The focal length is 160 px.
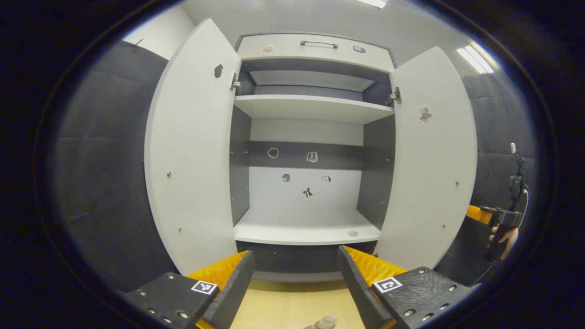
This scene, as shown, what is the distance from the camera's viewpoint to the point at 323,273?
0.480 m

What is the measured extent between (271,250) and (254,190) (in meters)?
0.333

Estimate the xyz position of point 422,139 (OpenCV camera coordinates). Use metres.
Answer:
(0.314, -0.073, 0.291)

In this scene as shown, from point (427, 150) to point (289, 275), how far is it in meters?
0.641

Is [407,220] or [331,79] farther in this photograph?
[331,79]

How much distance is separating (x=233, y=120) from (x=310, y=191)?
18.48 inches

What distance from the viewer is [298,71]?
50.2 cm

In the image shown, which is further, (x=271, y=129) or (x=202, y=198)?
(x=271, y=129)

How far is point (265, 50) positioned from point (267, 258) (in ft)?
2.931

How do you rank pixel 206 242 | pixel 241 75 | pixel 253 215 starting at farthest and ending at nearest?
pixel 253 215, pixel 241 75, pixel 206 242

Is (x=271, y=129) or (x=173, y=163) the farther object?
(x=271, y=129)

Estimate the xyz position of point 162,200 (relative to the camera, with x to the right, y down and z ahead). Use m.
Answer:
(-0.189, 0.056, 0.172)

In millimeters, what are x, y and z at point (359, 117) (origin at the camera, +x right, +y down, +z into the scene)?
(261, -210, 566)

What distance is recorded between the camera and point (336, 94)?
665 millimetres

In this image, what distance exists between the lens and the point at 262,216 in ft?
2.028

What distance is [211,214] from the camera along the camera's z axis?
32.5cm

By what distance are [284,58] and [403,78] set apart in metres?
0.366

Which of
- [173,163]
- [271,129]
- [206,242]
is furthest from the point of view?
[271,129]

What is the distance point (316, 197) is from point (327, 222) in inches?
6.36

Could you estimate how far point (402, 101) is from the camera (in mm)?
354

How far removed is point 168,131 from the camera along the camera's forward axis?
7.07 inches

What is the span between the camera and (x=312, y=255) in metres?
0.614

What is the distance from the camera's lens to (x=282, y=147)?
70.8 cm
